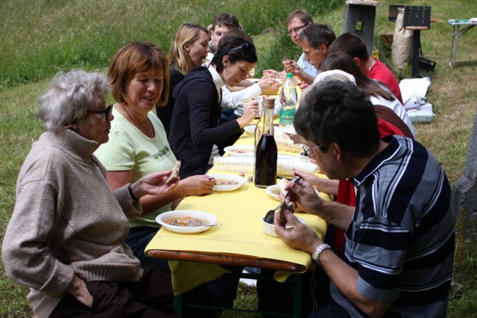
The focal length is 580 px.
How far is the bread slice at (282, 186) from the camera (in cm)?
286.7
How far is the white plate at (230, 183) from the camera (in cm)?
299.9
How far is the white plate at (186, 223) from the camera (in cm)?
245.7
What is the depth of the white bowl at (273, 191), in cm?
286.3
